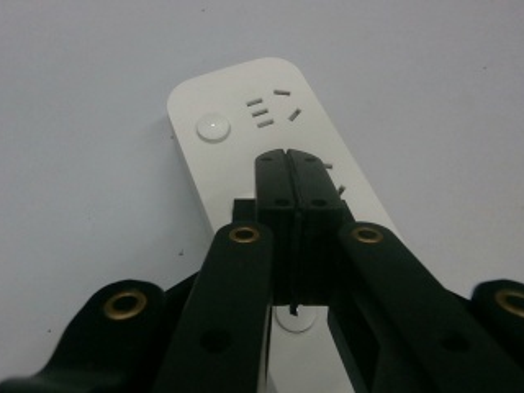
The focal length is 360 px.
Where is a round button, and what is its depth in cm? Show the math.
Location: (212, 126)
Endpoints: (197, 127), (230, 127)
Apparent size = 230 - 197 = 33 px
Physical size ≈ 1.4 cm
Distance from the camera = focal length × physical size / apparent size = 360 × 1.4 / 33 = 15.3 cm
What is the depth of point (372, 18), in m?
0.235
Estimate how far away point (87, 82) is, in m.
0.208
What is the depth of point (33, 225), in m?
0.171
